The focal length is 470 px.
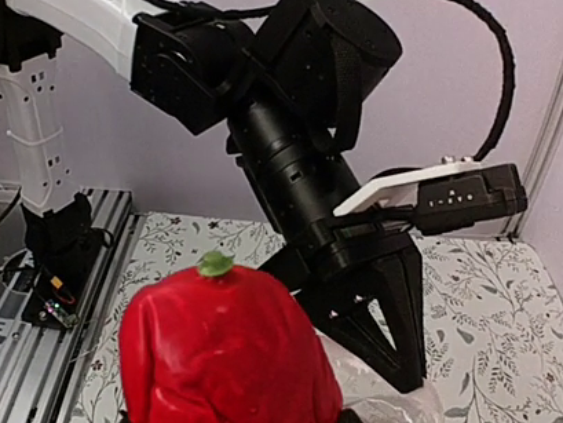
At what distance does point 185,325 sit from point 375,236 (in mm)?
181

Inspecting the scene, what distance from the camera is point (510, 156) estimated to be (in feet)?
2.550

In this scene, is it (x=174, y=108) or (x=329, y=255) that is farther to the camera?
(x=174, y=108)

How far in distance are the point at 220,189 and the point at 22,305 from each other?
1.259 feet

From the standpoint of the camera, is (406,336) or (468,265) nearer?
(406,336)

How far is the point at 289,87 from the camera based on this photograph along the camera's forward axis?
0.843ft

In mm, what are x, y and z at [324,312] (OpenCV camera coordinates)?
(25, 58, 266)

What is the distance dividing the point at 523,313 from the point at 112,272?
25.04 inches

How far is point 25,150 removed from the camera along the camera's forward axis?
463 mm

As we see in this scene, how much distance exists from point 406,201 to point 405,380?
100 millimetres

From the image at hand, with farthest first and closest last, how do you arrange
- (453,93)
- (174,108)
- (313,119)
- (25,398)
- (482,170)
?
(453,93) → (25,398) → (174,108) → (313,119) → (482,170)

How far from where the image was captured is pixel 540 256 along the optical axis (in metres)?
0.771

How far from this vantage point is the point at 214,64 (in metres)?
0.281

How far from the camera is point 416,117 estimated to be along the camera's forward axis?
2.401 feet

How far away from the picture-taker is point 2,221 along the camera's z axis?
704mm

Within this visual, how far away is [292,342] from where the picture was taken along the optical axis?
87 mm

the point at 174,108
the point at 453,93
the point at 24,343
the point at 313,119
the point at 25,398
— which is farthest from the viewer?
the point at 453,93

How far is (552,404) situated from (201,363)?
63.9 cm

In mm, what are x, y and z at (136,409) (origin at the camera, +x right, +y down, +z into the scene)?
(-26, 37, 79)

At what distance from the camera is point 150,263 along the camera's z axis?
678 mm

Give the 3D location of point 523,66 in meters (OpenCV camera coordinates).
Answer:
(0.401, -0.229, 0.675)

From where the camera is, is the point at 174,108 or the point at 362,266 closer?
the point at 362,266

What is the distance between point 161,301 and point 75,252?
56.8 cm
